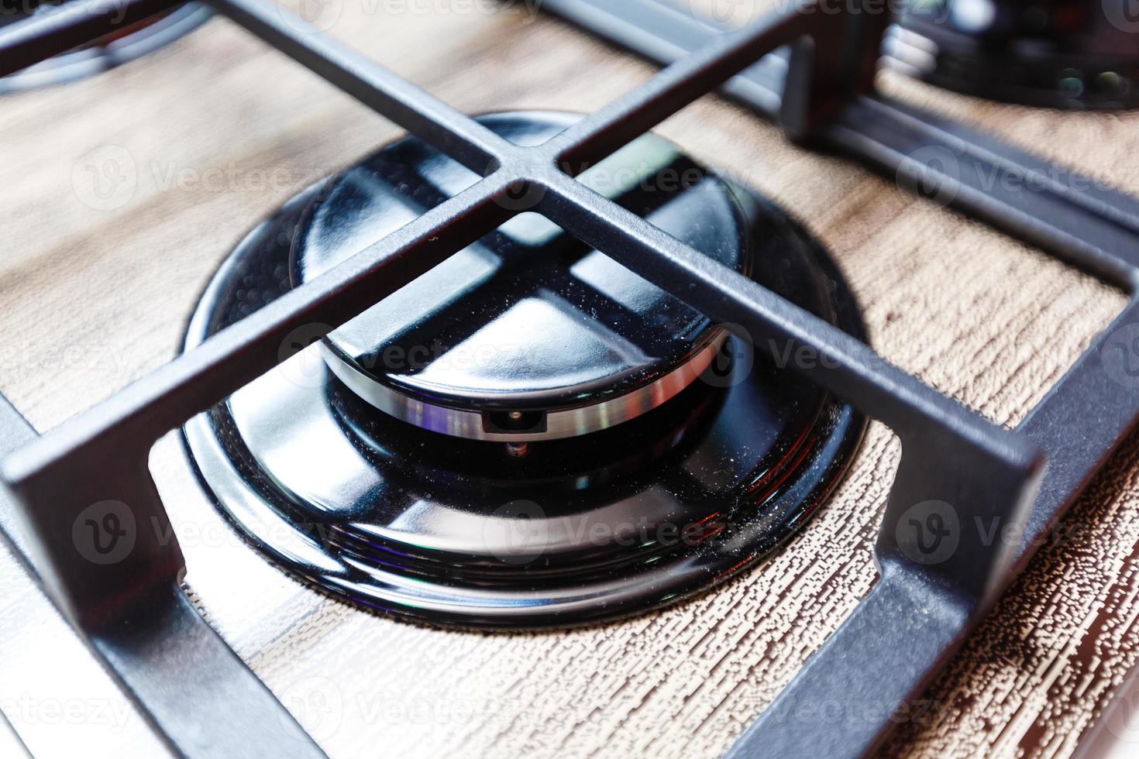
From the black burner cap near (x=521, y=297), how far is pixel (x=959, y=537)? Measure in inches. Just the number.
3.1
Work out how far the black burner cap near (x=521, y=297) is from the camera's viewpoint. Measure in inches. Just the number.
9.6
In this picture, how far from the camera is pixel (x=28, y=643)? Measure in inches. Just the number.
8.8
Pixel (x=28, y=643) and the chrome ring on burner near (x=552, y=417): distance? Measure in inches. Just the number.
3.3
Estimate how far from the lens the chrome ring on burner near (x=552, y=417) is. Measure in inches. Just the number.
9.2
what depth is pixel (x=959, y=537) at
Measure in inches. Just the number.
8.5
